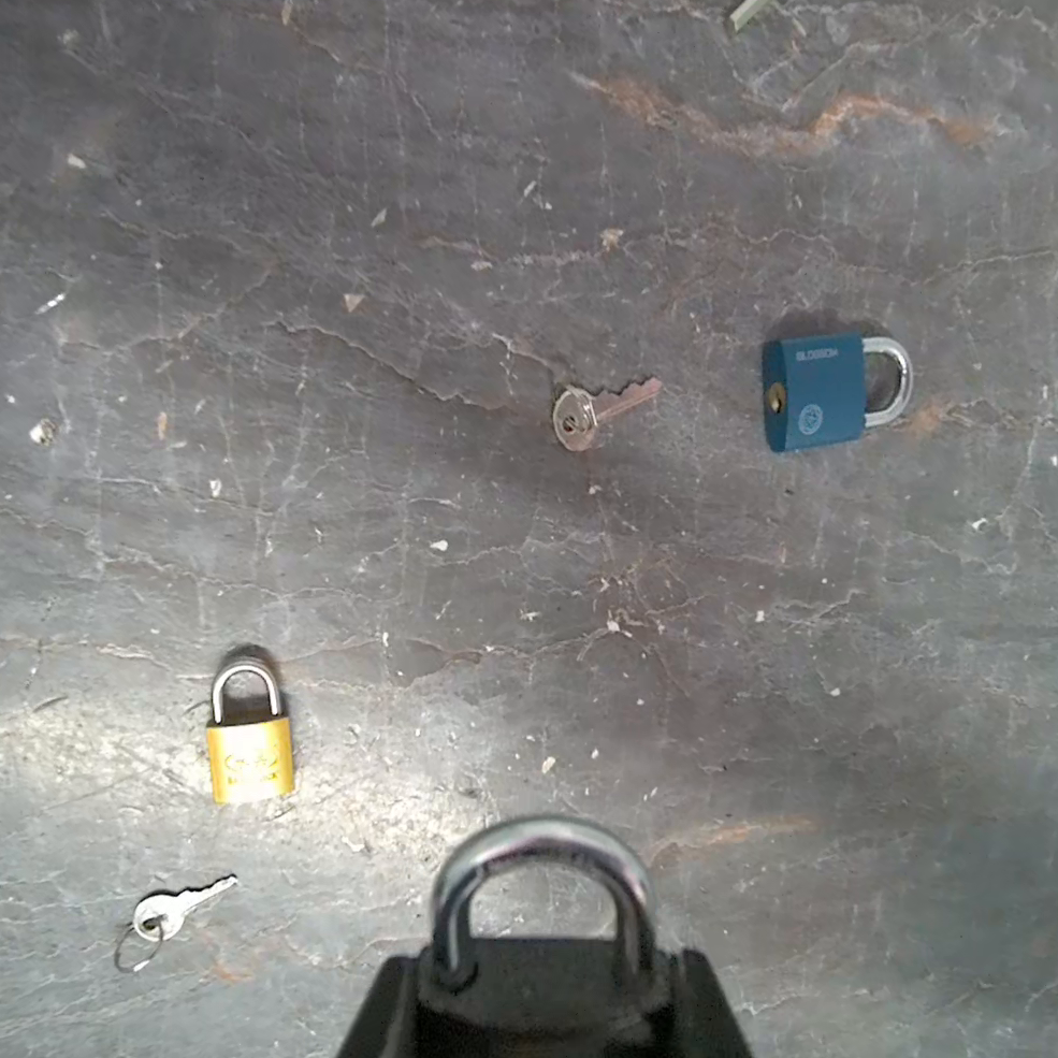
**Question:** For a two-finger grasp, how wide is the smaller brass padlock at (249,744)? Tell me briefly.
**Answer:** That'd be about 25 mm.

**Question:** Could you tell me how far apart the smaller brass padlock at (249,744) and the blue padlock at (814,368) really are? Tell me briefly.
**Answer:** My estimate is 228 mm.

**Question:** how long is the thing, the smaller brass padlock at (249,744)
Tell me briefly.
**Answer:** around 43 mm

